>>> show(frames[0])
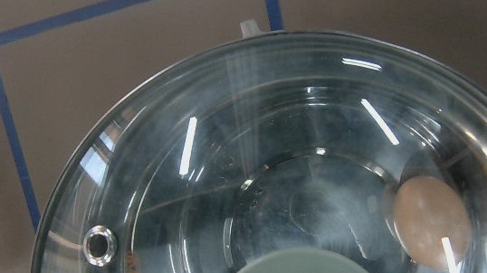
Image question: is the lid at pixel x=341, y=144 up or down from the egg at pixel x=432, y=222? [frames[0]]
Up
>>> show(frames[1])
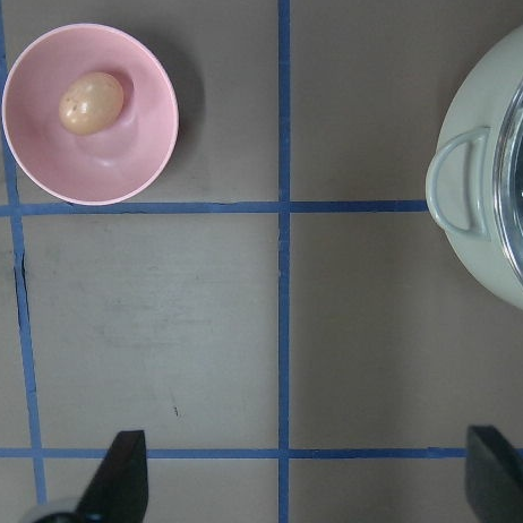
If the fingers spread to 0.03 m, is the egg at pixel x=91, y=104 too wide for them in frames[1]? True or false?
True
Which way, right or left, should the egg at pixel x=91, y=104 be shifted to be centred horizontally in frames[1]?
Right
